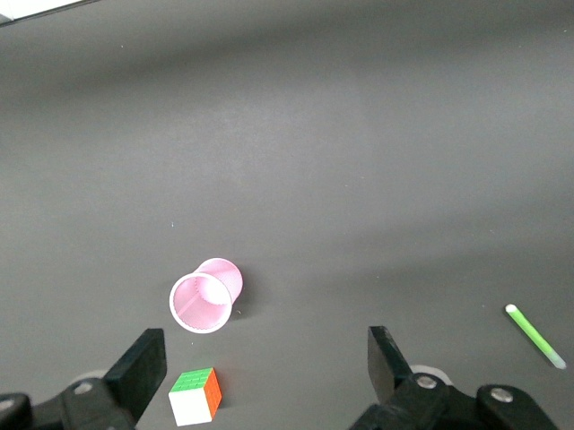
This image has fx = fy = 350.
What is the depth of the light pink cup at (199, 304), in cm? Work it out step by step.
Actual span: about 12.7 cm
Edge pixels: (188, 330), (220, 258)
Apparent span = sqrt((220 - 188)^2 + (330 - 258)^2) = 79 px
Depth = focal length * actual span / apparent span = 350 * 12.7 / 79 = 56.3 cm
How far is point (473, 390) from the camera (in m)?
0.58
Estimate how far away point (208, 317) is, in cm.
54.5
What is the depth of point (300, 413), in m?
0.61
